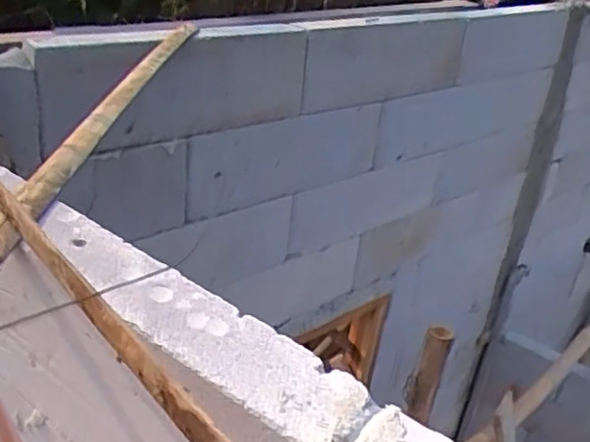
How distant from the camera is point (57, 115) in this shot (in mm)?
1125

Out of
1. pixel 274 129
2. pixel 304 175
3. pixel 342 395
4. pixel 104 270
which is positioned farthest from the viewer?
pixel 304 175

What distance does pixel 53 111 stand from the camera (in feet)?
3.69

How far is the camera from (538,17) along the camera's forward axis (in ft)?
7.28

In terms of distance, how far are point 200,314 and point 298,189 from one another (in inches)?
48.23

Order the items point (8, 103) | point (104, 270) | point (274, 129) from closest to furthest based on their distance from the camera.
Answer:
point (104, 270) < point (8, 103) < point (274, 129)

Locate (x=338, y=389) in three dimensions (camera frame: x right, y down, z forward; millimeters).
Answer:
(31, 119, 444)

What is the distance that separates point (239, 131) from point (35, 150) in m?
0.49

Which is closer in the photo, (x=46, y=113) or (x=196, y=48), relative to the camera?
(x=46, y=113)

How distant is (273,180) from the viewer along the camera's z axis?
1628 millimetres

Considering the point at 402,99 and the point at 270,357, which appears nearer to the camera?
the point at 270,357

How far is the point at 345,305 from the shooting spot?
7.153ft

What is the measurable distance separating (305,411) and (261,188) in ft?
3.96

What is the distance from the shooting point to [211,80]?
134.9 centimetres

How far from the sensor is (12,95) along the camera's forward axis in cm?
108.3

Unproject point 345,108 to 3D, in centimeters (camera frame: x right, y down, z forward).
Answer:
(13.4, -30.0, 165.4)

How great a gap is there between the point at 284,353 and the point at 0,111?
834mm

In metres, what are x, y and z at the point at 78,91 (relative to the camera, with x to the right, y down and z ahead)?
(-0.398, -0.238, 1.137)

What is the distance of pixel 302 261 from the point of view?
189.7cm

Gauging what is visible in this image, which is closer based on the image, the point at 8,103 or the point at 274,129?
the point at 8,103

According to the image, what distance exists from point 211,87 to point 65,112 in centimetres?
34.2

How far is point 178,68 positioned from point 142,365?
101.3cm

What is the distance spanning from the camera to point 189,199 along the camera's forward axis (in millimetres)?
1476
